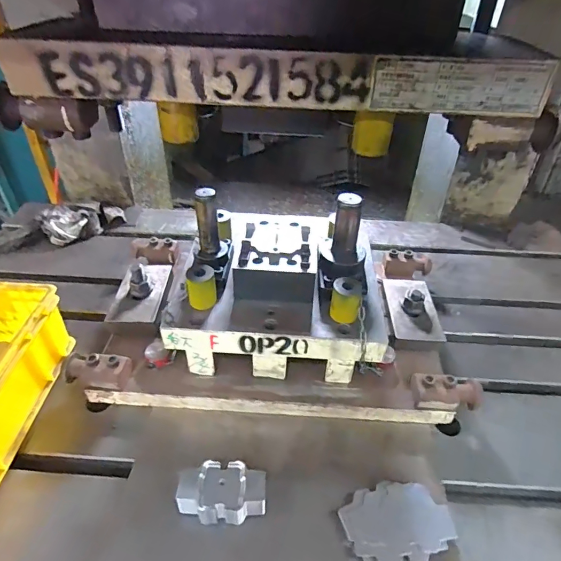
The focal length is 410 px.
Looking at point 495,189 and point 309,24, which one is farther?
point 495,189

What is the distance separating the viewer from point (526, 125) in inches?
16.08

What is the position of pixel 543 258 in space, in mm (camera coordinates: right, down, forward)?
(693, -57, 1088)

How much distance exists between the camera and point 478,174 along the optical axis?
3.688ft

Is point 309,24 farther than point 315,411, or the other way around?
point 315,411

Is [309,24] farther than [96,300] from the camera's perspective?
No

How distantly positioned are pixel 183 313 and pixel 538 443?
56.7 centimetres

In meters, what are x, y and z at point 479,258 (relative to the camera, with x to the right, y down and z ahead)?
(0.507, -0.056, 1.052)

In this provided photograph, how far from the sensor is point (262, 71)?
383mm

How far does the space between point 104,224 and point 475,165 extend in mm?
994

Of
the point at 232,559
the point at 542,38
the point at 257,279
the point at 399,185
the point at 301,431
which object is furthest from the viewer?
the point at 399,185

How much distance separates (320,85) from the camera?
0.387 m

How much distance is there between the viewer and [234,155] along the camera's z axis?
260.3 centimetres

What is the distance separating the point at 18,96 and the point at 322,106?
0.306m

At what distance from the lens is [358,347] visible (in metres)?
0.596

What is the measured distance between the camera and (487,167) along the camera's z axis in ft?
3.648

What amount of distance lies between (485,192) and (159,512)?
110.4 centimetres

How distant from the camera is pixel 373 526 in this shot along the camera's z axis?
502 mm

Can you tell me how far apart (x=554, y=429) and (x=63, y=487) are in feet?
2.376

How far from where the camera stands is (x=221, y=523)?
0.509 m

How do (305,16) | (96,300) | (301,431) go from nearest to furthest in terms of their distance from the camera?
(305,16), (301,431), (96,300)

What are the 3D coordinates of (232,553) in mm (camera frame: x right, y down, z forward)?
(-57, 323, 489)

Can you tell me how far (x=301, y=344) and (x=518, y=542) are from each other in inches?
14.10
